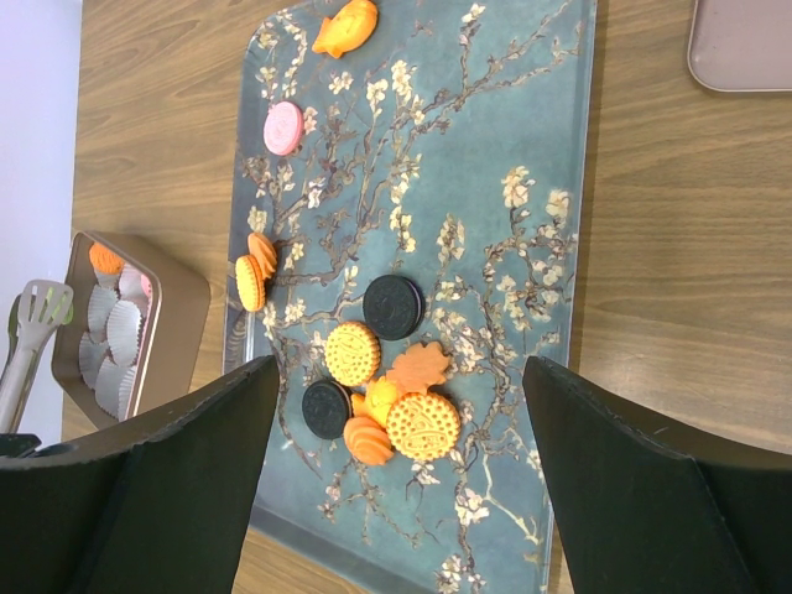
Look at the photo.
Seen from the wrist camera, if the arm fetches the lid near (749,43) and brings it back to the gripper's starting point, is the trip back a move to the left?
Answer:
yes
Splitting the image down the middle, would the right piece hold more or less of the lid near (749,43) than the left piece?
Answer:
more
Cutting the print down the middle and keeping only the right piece, would you still have most of the box near (180,328)?
Answer:
no
